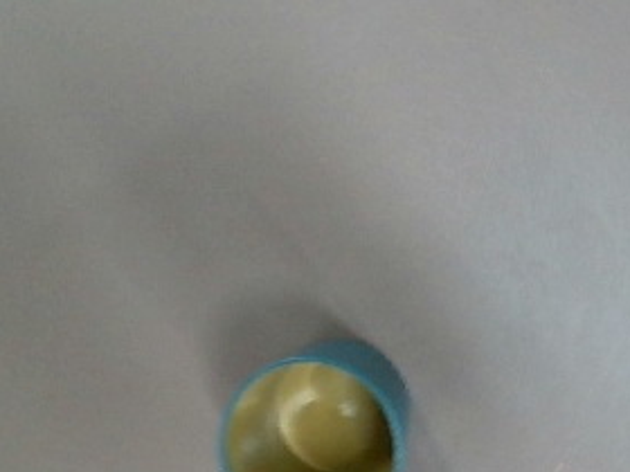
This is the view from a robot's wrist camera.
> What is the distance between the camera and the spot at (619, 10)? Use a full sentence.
The spot at (619, 10) has a depth from the camera of 443 millimeters.
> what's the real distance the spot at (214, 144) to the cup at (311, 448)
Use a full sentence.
The distance separating the spot at (214, 144) and the cup at (311, 448) is roughly 171 millimeters.
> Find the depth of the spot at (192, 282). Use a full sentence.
The spot at (192, 282) sits 482 millimeters from the camera.
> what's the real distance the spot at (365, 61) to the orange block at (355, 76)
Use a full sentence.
I can't spot any orange block.
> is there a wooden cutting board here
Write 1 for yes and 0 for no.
0
